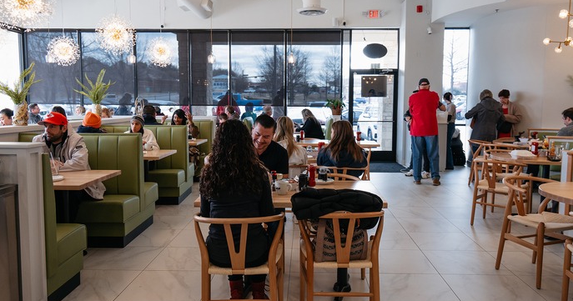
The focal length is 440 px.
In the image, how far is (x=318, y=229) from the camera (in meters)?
2.66

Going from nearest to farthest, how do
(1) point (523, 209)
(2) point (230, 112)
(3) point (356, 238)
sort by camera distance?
1. (3) point (356, 238)
2. (1) point (523, 209)
3. (2) point (230, 112)

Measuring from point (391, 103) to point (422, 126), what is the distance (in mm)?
3011

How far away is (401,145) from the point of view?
10181 mm

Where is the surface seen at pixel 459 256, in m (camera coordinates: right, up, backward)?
(1.61, -0.98, -4.09)

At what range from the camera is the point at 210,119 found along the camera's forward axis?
340 inches

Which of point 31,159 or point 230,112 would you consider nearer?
point 31,159

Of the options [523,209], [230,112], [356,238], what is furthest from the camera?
[230,112]

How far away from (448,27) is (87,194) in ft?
30.1

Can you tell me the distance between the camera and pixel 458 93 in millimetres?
10838

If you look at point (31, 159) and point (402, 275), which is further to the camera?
point (402, 275)

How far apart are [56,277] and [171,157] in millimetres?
3437

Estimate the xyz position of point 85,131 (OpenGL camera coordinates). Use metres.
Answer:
(-2.29, 0.22, -5.05)

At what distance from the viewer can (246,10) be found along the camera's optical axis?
1033 centimetres

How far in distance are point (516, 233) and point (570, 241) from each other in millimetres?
1930

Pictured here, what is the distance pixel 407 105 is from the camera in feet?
32.5

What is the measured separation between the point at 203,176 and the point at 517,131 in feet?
26.0

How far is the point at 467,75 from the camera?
10.7m

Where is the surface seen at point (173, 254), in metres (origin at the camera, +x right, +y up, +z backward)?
(-1.06, -0.98, -4.16)

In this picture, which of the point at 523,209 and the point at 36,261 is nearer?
the point at 36,261

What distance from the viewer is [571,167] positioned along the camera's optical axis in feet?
12.7

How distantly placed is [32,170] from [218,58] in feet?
26.7

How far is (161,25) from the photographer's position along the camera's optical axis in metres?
10.4
